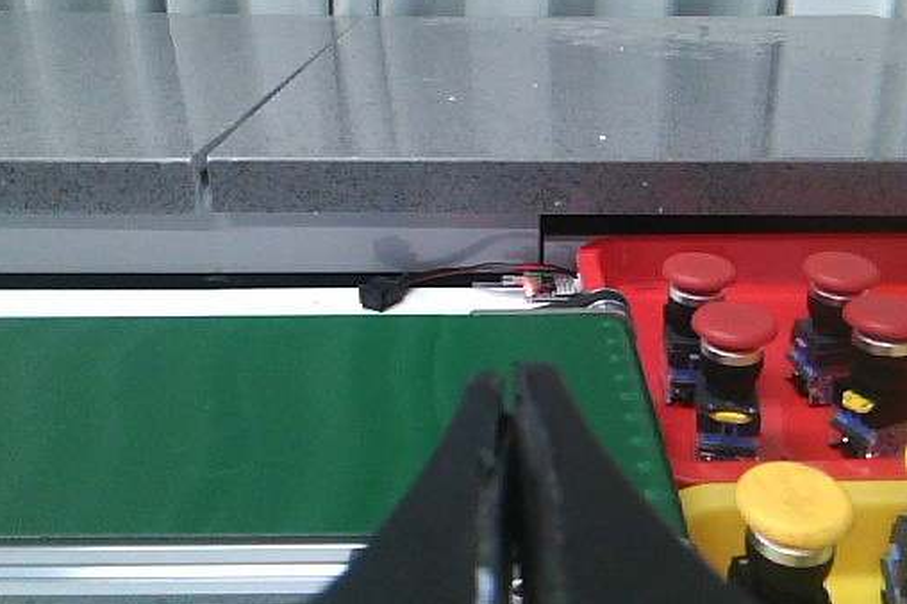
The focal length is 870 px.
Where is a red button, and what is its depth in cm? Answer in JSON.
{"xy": [736, 326], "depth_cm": 39.9}
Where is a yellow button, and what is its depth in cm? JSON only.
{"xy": [791, 503], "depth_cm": 28.5}
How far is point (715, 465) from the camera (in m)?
0.380
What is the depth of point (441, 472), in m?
0.087
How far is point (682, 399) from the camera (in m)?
0.474
